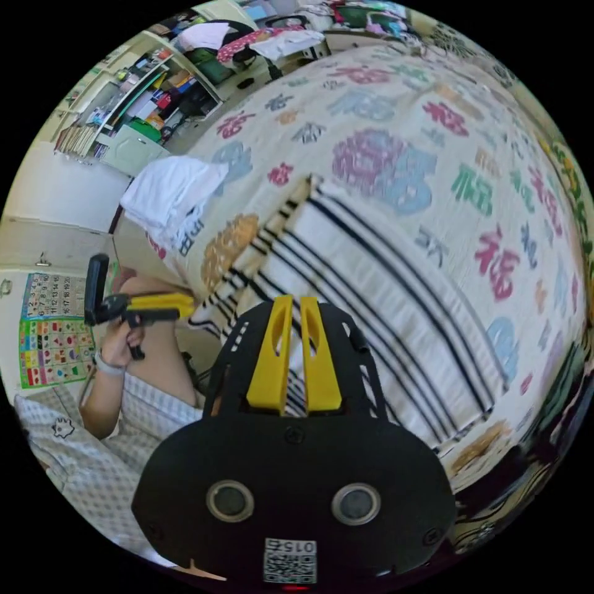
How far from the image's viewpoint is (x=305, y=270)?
0.680ft

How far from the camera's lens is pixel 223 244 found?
0.881ft

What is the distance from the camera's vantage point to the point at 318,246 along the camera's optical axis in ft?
0.662

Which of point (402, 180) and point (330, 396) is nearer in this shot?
point (330, 396)

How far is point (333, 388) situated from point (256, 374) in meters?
0.033

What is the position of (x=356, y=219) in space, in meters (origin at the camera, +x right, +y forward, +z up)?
(0.073, 0.195, 0.103)

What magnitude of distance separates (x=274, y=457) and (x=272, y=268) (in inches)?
7.75

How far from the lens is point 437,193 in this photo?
175mm

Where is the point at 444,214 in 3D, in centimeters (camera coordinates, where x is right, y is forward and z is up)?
(20.6, 17.4, 12.4)

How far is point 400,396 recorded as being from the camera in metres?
0.189

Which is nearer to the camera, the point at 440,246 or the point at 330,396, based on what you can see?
the point at 330,396

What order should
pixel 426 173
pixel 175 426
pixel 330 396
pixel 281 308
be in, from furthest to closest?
pixel 175 426 → pixel 426 173 → pixel 281 308 → pixel 330 396

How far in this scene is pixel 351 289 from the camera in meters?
0.204

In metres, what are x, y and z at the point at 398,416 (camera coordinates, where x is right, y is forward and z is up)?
(0.141, 0.188, -0.160)

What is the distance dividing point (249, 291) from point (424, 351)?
246 millimetres

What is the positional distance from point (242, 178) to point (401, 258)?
297 mm

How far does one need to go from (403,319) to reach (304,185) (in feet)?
0.777

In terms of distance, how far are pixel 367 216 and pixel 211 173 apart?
304 mm

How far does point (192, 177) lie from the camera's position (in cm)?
24.7

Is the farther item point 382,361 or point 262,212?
point 262,212

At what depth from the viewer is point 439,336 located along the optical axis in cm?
18.2

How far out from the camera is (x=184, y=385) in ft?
0.848

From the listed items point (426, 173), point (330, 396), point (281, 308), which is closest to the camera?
point (330, 396)
